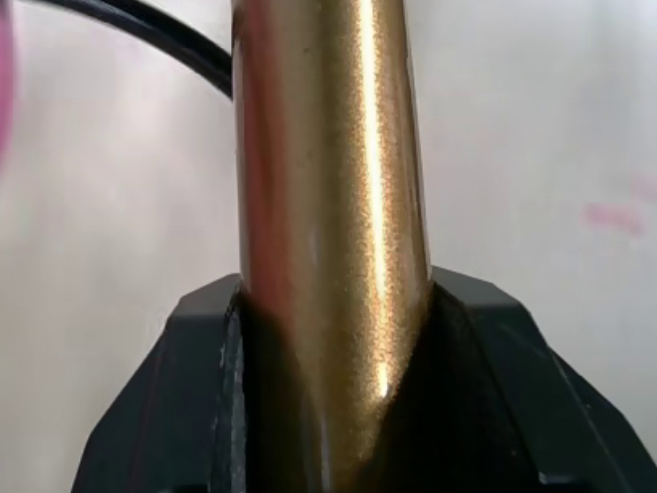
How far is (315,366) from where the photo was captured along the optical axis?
73 mm

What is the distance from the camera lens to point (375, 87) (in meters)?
0.08

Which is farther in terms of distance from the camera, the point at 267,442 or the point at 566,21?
the point at 566,21

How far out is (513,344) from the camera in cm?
7.1

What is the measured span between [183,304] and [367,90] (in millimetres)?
36

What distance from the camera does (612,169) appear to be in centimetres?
23.6

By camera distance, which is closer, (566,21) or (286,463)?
(286,463)

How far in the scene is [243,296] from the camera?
82 mm

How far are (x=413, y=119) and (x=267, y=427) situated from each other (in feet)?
0.15

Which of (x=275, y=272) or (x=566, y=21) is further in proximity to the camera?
(x=566, y=21)

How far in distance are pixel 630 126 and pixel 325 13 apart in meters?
0.21

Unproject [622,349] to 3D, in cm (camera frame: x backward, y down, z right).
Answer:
(-19.6, 3.0, 8.7)

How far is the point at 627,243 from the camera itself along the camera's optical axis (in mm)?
219

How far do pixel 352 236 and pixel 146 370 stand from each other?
0.092 ft

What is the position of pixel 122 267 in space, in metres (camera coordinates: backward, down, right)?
(-0.172, 0.006, -0.057)

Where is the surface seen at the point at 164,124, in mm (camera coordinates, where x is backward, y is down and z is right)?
(-199, -39, -53)

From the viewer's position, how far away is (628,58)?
0.896ft

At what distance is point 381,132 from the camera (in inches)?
3.14

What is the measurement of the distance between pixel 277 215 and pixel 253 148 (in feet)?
0.03

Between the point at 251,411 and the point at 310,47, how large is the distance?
0.05 m

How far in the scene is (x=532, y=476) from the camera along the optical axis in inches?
2.35
